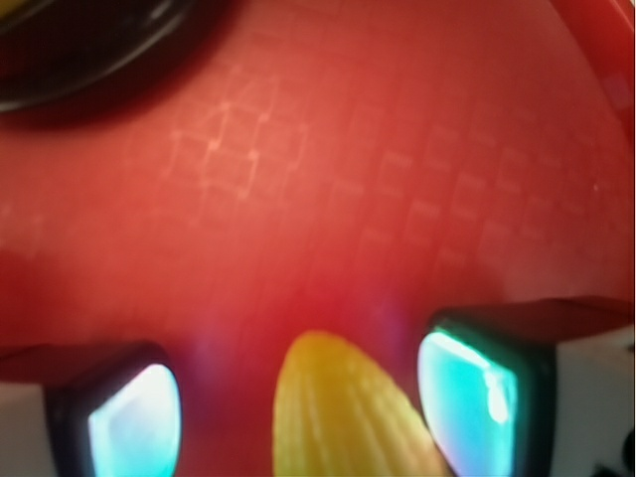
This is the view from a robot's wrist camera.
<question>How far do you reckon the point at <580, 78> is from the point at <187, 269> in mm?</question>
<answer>106</answer>
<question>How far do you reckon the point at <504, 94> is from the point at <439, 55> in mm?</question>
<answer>18</answer>
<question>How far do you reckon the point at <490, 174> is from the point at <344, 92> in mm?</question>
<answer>38</answer>
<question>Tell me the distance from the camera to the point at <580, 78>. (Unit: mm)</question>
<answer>74</answer>
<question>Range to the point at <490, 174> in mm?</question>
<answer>73</answer>
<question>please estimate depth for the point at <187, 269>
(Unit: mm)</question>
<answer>71</answer>
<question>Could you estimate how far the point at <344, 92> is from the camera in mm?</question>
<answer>72</answer>
